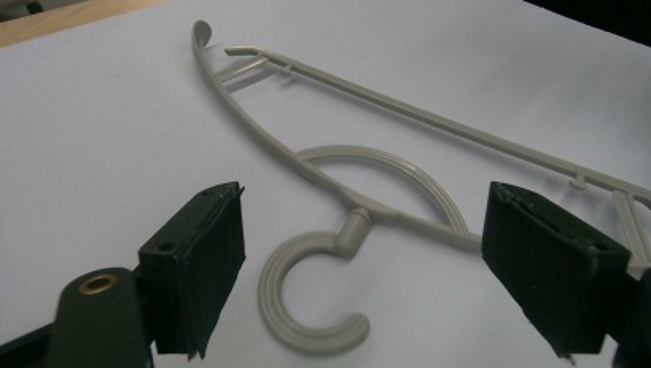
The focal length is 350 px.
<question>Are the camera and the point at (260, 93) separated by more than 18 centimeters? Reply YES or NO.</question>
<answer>YES</answer>
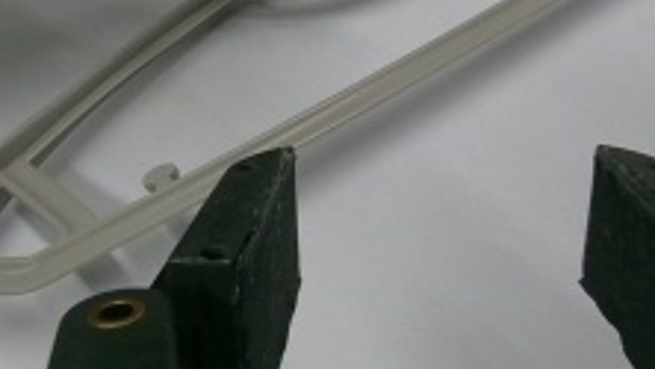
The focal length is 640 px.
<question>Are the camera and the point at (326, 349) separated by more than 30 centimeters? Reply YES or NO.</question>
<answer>NO</answer>
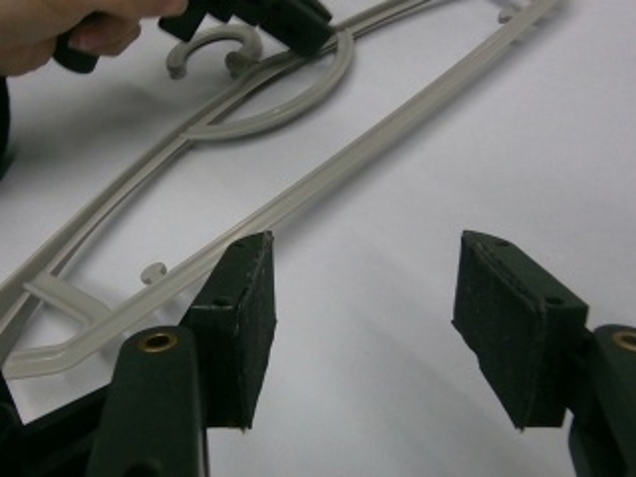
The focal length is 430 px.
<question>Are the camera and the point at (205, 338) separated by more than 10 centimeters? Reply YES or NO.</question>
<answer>NO</answer>
